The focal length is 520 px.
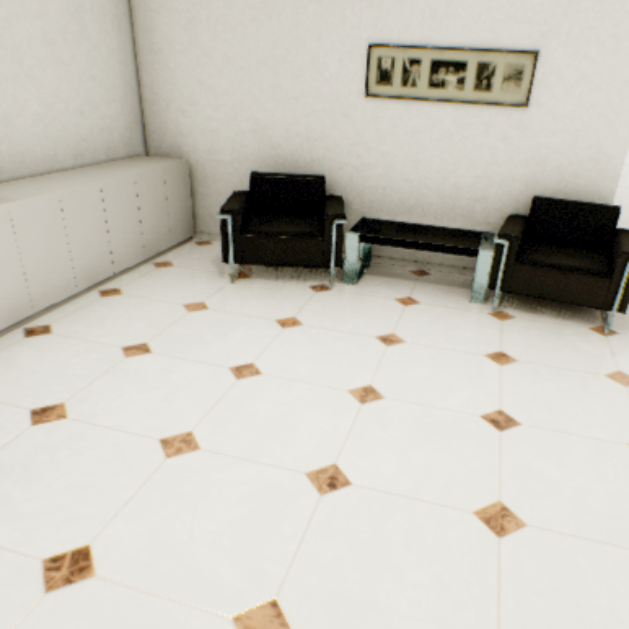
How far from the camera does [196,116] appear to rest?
5212 millimetres

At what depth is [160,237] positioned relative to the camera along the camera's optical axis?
5025mm

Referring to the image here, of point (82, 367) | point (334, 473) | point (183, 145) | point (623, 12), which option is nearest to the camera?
point (334, 473)

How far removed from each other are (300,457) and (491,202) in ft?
10.5

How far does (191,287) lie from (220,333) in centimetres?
91

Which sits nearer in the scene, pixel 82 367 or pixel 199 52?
pixel 82 367

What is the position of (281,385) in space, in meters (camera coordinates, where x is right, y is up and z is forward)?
(-0.19, -0.42, 3.03)

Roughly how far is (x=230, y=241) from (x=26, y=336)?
1640mm

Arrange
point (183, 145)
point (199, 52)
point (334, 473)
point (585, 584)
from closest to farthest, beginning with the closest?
point (585, 584), point (334, 473), point (199, 52), point (183, 145)

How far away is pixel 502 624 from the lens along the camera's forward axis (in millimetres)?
1659

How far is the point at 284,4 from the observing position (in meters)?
4.59

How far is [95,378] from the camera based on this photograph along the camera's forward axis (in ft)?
9.98

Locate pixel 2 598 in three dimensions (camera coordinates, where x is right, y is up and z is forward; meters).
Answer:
(-1.05, -0.96, 1.74)

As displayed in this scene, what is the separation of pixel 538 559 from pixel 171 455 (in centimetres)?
164

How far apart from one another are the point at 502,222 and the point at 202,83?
3.04 meters

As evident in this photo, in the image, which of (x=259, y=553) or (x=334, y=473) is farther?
(x=334, y=473)

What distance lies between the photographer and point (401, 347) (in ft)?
11.5

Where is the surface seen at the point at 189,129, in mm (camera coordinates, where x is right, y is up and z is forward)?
(-1197, 1774, 5283)

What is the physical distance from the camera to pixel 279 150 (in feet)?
16.7

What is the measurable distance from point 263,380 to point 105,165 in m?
2.88

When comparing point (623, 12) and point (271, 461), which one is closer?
point (271, 461)

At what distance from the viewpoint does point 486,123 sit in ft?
14.5

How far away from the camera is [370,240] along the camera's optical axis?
14.3ft
